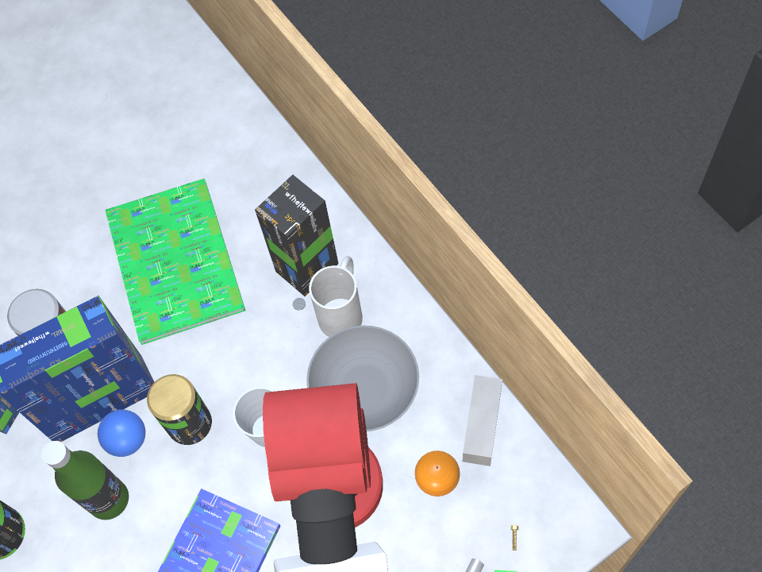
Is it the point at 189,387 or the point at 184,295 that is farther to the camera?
the point at 184,295

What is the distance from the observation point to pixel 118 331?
56.65 inches

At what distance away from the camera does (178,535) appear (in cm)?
148.8

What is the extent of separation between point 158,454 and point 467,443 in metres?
0.444

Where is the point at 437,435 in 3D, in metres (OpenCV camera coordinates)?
(0.081, 0.213, 1.544)

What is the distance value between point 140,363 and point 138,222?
28.4cm

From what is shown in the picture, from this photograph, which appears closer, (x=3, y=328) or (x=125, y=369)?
(x=125, y=369)

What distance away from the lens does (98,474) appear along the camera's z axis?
1.403 meters

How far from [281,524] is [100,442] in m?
0.279

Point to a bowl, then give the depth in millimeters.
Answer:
(371, 369), 1589 millimeters

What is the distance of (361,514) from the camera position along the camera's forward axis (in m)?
1.468

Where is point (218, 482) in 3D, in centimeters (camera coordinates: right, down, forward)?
(-23.0, 27.8, 153.4)

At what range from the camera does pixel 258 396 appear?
1517 mm

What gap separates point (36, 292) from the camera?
155.5cm

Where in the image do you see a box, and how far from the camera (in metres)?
(72,371), 1.419 metres

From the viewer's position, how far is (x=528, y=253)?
2.450 meters

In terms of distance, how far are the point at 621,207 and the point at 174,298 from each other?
1.221 m

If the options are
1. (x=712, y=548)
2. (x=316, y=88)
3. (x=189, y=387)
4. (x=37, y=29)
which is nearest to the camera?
(x=189, y=387)

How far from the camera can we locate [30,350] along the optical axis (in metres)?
1.395
